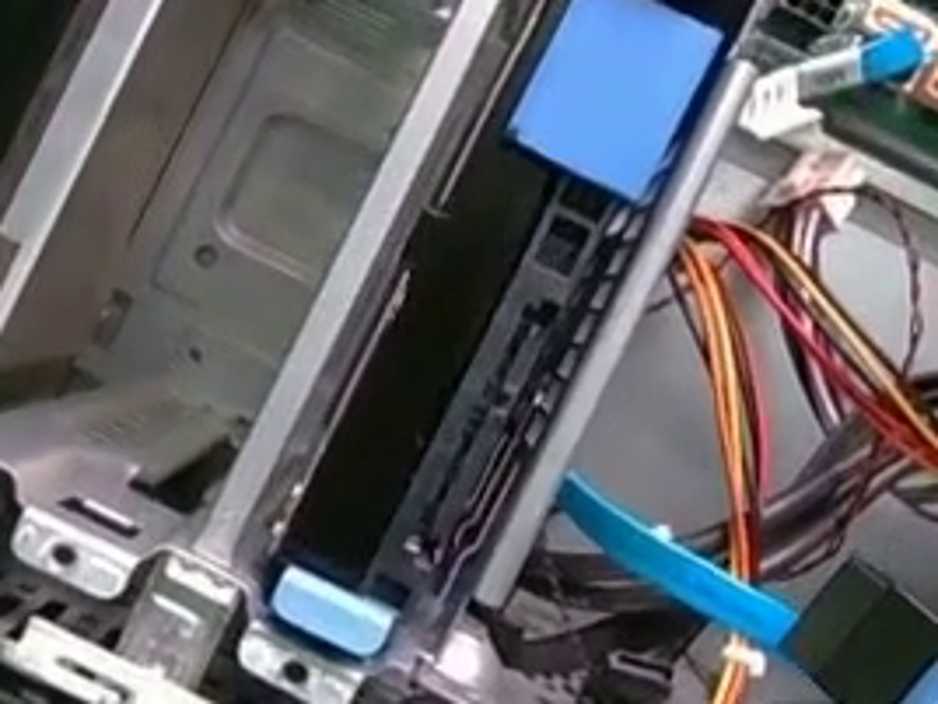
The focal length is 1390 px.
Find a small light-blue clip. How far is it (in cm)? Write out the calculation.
Pixel: (330, 611)
Opposite edges: (275, 592), (387, 640)
Size in pixels = sqrt((387 - 275)^2 + (640 - 592)^2) = 122 px
Actual size ≈ 1.7 cm
Distance from the camera = focal length * actual size / size in pixels = 1390 * 1.7 / 122 = 19.4 cm
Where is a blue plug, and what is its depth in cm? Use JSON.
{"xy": [894, 57], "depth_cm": 28.7}
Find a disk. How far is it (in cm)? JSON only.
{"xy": [484, 362], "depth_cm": 19.8}
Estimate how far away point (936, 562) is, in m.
0.348
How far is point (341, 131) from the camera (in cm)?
34.9
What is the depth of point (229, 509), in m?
0.198
